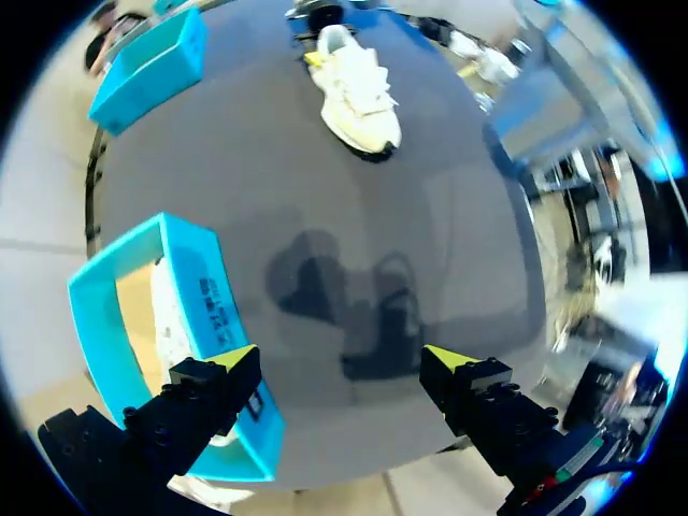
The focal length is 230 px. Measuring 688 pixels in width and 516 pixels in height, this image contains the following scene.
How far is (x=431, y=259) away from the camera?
0.36 metres

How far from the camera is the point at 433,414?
360 millimetres

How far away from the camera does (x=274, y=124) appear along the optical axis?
345 mm

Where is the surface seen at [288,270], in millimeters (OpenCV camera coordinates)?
(-82, 11, 341)

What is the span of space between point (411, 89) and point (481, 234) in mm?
345

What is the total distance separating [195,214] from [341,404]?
0.42m

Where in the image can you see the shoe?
(360, 90)

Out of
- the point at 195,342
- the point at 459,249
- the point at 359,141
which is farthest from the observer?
the point at 459,249

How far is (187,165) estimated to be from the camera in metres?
0.33

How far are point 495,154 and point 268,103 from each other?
1.629 feet

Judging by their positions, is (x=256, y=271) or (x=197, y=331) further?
(x=256, y=271)

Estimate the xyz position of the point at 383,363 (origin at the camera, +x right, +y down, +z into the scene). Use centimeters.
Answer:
(6.9, 16.9, 35.2)

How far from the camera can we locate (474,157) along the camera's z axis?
0.38m

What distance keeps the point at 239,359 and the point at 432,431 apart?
1.583ft

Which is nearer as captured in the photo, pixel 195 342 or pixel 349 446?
pixel 195 342

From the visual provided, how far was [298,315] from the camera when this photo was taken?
341 mm

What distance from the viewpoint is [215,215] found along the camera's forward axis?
1.088 feet

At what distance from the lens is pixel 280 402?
1.092 ft
